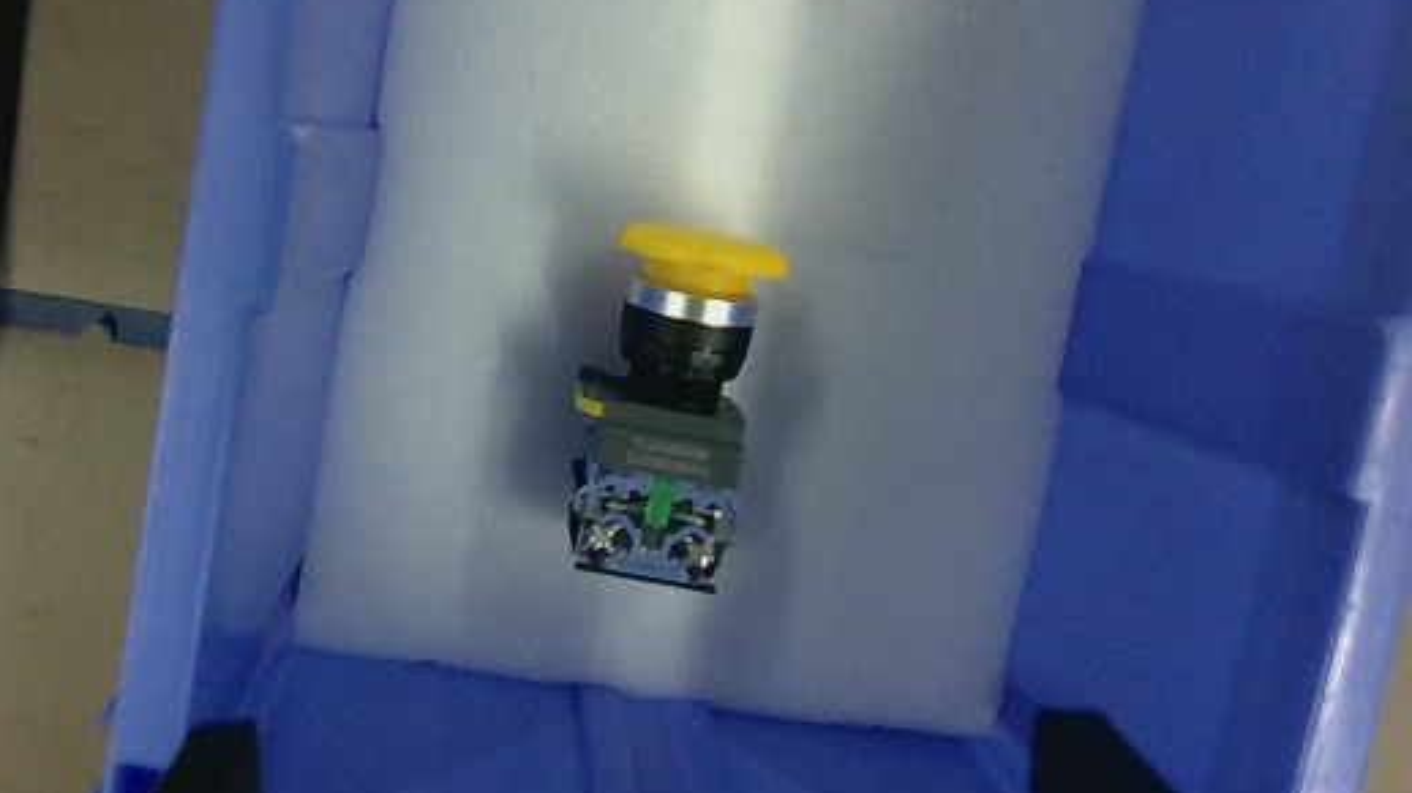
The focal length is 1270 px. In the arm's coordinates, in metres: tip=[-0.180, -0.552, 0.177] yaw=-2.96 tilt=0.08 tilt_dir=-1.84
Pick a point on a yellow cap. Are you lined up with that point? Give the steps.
Yellow cap: pixel (688, 260)
Spot straight below the gripper: (586, 538)
Gap right in the image ≈ 0.022 m
Gap up in the image ≈ 0.061 m
Image right, in the arm's axes = (cos(yaw), sin(yaw)) = (cos(-2.96), sin(-2.96)) = (-0.984, -0.181)
Image up, in the arm's axes = (-sin(yaw), cos(yaw)) = (0.181, -0.984)
Move = gap right × image right + gap up × image up = 0.022 × (-0.984, -0.181) + 0.061 × (0.181, -0.984) = (-0.011, -0.064) m
Target = tip + move = (-0.180, -0.552) + (-0.011, -0.064) = (-0.191, -0.616) m
Distance to move = √((-0.011)² + (-0.064)²) = 0.065 m
Lined up (within 0.02 m)? 0.065 ≥ 0.02, so no
